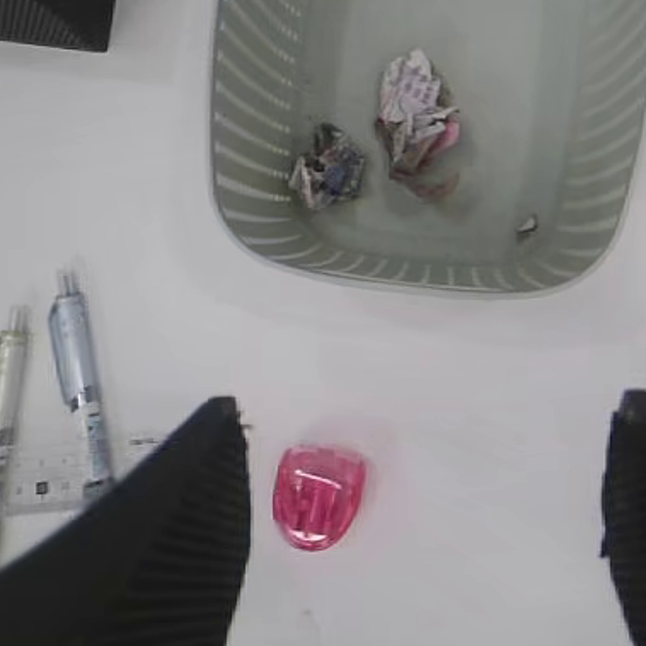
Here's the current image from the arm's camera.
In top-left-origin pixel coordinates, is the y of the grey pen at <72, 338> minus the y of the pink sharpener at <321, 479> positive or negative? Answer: Negative
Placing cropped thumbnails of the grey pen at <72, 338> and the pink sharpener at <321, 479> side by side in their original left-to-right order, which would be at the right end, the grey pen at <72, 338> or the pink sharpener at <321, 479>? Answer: The pink sharpener
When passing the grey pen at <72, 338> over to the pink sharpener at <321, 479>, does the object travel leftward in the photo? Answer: No
